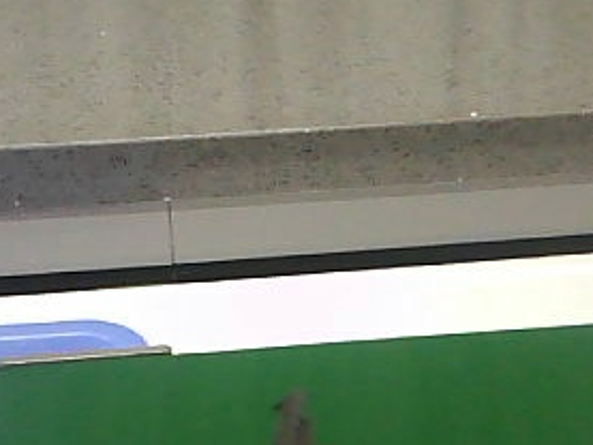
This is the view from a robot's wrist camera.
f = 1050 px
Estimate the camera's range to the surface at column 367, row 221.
It's roughly 62.3 cm from the lens.
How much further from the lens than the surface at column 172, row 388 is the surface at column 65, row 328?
Around 10.3 cm deeper.
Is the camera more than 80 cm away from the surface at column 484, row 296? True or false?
false
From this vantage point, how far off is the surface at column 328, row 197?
About 61.4 cm.
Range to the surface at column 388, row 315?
Approximately 59.1 cm.
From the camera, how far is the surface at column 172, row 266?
It's about 62.8 cm away.
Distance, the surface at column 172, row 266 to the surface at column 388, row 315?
Roughly 13.4 cm.
